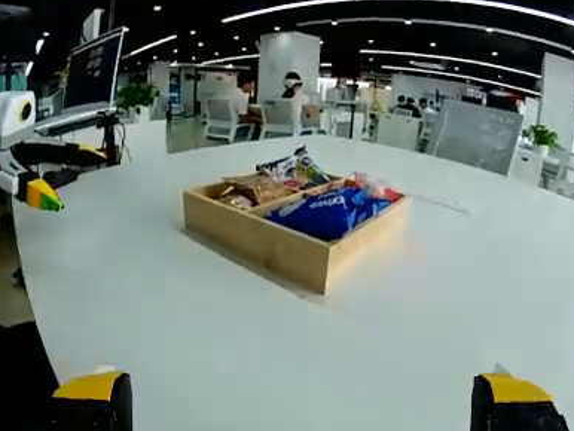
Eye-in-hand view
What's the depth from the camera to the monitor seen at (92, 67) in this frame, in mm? 757
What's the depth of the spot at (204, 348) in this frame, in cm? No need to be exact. 19
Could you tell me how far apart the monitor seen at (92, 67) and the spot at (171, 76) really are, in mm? 4791
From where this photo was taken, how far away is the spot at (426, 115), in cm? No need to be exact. 523
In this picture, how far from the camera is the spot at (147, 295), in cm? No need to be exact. 25
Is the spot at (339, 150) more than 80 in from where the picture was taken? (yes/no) No
